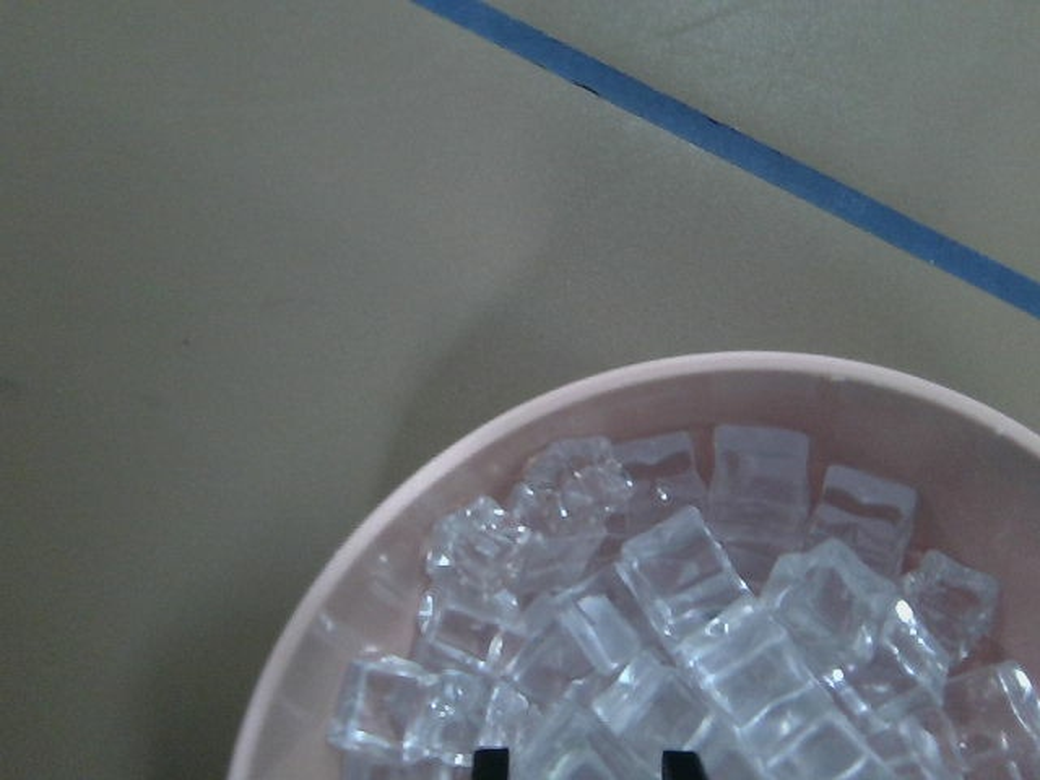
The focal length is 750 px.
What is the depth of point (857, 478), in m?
0.189
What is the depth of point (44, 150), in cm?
23.9
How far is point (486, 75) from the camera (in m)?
0.238
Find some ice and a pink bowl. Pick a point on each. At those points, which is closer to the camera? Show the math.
Ice: at (951, 597), depth ~ 18.9 cm
Pink bowl: at (883, 421), depth ~ 15.9 cm
Depths: 15.9 < 18.9
Closer: pink bowl
